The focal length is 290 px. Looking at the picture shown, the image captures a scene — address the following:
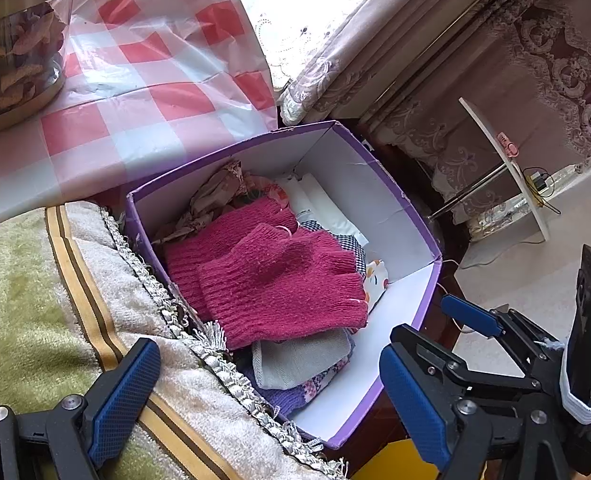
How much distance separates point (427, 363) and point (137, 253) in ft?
0.62

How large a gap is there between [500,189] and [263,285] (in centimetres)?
171.4

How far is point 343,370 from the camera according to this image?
298mm

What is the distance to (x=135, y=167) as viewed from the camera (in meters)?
0.20

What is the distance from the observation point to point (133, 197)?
0.18 m

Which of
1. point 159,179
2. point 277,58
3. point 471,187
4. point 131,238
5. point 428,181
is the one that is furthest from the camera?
point 428,181

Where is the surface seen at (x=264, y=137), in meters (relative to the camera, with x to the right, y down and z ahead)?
(-0.030, -0.105, 0.285)

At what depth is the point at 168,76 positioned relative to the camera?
0.26 metres

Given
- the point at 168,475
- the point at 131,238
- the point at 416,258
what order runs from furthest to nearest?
the point at 416,258
the point at 131,238
the point at 168,475

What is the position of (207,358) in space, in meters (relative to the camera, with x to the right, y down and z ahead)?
(-0.039, 0.052, 0.117)

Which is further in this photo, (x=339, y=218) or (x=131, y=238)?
(x=339, y=218)

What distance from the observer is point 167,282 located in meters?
0.17

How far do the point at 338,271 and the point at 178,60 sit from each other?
30.3 centimetres

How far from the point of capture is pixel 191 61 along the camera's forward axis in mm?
285

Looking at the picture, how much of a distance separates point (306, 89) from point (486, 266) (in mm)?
1210

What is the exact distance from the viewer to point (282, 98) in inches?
47.31

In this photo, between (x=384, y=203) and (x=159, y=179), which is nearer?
(x=159, y=179)

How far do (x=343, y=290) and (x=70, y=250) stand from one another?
8.68 inches

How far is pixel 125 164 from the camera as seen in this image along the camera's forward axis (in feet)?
0.66

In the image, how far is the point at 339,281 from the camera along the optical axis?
27.0 cm

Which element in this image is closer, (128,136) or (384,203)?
(128,136)

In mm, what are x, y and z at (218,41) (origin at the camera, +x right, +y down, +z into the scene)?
(-90, -252, 298)

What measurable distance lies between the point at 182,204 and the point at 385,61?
4.186ft
